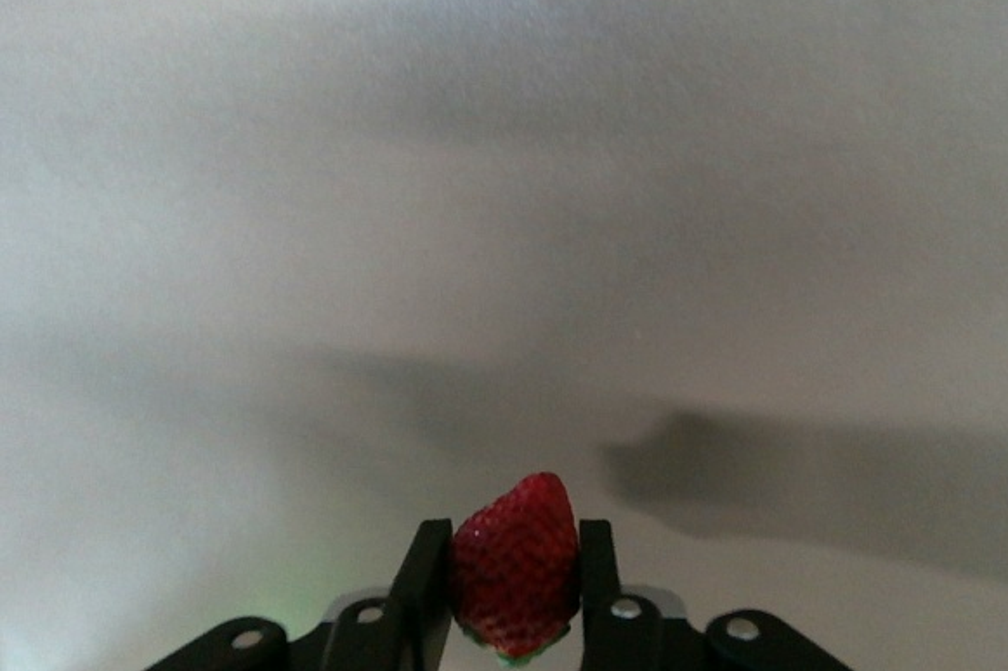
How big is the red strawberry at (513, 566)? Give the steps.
Actual size ≈ 3.6 cm
Edge pixels: (510, 491), (517, 662)
Size in pixels = √((517 - 510)² + (662 - 491)²) = 171 px
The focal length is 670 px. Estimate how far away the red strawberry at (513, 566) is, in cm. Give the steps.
Depth = focal length × actual size / size in pixels = 670 × 3.6 / 171 = 14.1 cm
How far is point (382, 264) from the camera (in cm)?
19.4
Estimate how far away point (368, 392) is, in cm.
22.1
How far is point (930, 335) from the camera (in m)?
0.138
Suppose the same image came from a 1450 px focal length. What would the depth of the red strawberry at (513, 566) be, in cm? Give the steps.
Depth = focal length × actual size / size in pixels = 1450 × 3.6 / 171 = 30.5 cm
